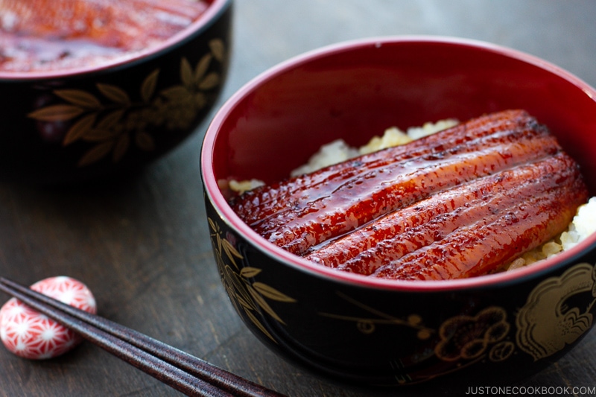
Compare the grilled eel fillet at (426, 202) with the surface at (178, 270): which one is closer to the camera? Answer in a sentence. Of the grilled eel fillet at (426, 202) and the surface at (178, 270), the one in front from the camera's view is the grilled eel fillet at (426, 202).
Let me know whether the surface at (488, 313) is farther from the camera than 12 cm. yes
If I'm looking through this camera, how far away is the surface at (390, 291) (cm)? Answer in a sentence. The surface at (390, 291) lies at roughly 27.5 cm from the camera.
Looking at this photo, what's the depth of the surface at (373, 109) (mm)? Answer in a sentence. In this image, the depth of the surface at (373, 109) is roughly 390 mm.
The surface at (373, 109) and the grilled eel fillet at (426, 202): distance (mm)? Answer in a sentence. As the crow flies, the surface at (373, 109) to the grilled eel fillet at (426, 202) is 77 mm.
